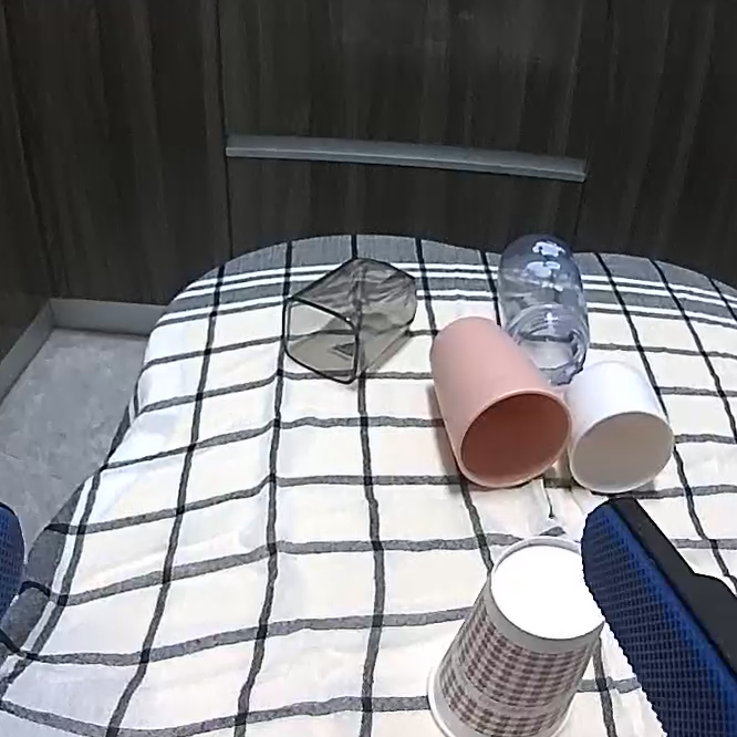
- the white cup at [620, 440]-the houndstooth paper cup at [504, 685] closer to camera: houndstooth paper cup
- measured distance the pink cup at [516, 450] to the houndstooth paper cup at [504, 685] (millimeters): 194
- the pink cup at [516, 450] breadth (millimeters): 68
